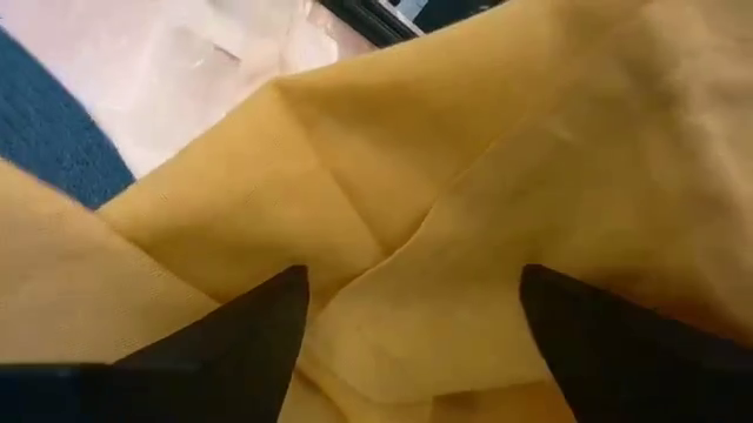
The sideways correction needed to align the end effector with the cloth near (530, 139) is 2.7 cm right.
